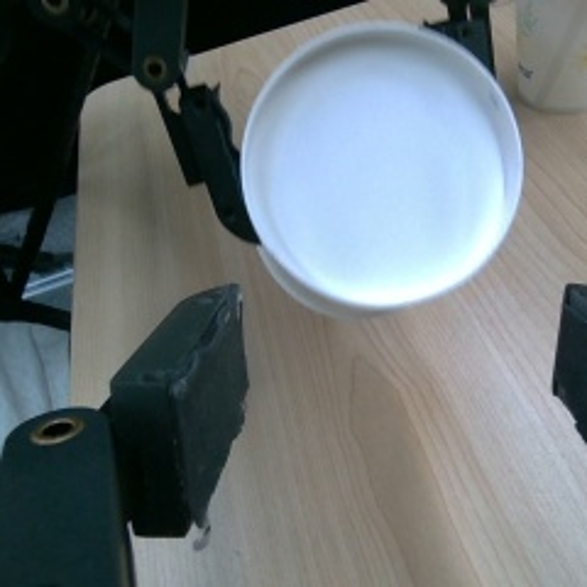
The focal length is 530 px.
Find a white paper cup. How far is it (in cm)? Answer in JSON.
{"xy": [382, 147], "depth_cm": 10.7}
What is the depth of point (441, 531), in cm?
17.7
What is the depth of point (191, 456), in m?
0.071
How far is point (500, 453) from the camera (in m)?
0.190
